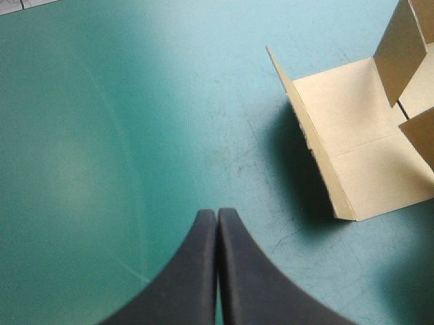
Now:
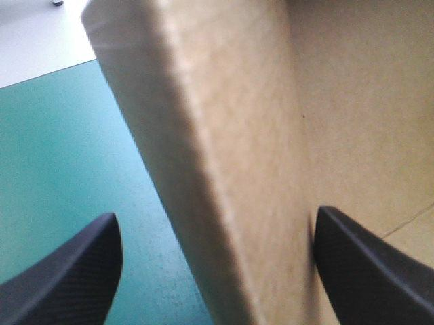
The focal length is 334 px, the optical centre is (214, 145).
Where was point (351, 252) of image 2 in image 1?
on the gripper
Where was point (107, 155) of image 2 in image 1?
[285, 23]
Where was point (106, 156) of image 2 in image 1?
[284, 24]
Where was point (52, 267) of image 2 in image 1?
on the gripper
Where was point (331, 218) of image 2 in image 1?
on the gripper
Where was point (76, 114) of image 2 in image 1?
out of view
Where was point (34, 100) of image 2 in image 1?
out of view
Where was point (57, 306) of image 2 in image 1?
on the gripper
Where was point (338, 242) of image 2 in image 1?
on the gripper
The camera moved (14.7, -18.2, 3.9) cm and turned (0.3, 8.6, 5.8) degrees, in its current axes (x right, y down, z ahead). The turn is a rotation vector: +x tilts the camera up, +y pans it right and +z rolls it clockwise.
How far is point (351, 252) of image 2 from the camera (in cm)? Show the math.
Same point in image 1: it moves with the camera, so can't triangulate
Depth by eye ~ 9.1 cm
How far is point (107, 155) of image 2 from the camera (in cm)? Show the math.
Same point in image 1: (285, 23)
Lens distortion: small
With the camera's turn undone = (285, 23) rotated by (-0.3, -8.6, -5.8) degrees = (222, 23)
Disparity in y = 23 - 155 = -132 px
Pixels from centre = 23 - 145 = -122 px
Depth = (focal length * move down - pixels from centre * move ahead) / disparity = (334 * (-18.2) - (-122) * 3.9) / (-132) = (-6078.8 - (-475.8)) / (-132) = -5603 / (-132) = 42.4 cm
